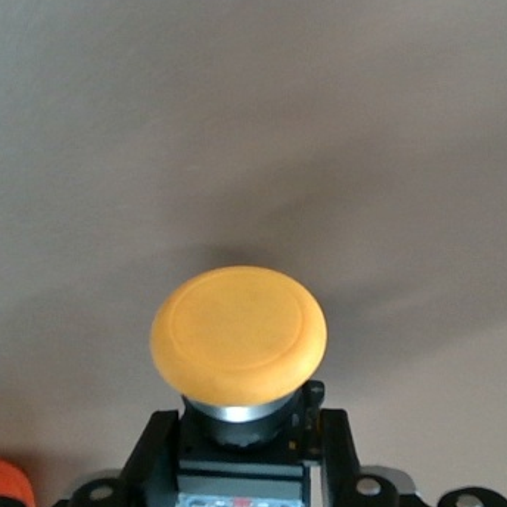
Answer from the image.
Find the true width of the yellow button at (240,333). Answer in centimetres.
3.7 centimetres
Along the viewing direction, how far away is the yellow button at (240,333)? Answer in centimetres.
11.9 centimetres
